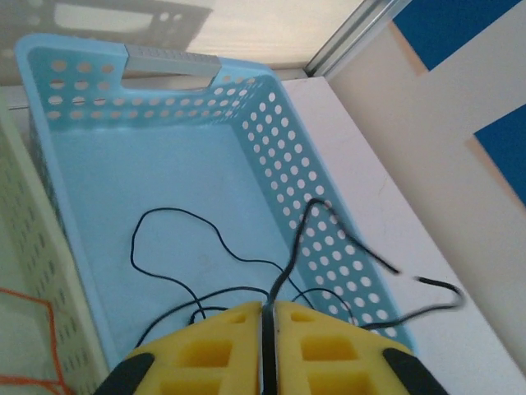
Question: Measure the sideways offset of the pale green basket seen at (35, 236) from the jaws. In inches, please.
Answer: 4.7 in to the left or so.

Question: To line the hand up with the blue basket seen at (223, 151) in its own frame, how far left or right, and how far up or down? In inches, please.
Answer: Shift 1.8 in to the left and 1.3 in down.

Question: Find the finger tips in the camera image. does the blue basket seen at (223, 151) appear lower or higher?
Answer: In the camera image, the blue basket seen at (223, 151) appears higher than the finger tips.

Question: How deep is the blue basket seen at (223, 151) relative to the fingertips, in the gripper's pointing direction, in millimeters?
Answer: Approximately 256 mm.

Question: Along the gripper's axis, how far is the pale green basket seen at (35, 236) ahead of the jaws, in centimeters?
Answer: I'd say 7.0 cm.

